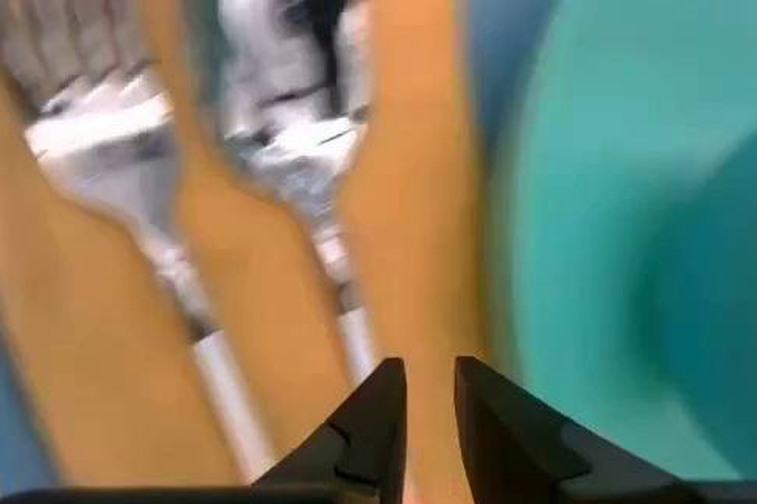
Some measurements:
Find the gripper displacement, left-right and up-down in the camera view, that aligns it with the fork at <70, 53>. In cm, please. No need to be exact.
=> Left by 6 centimetres and up by 6 centimetres.
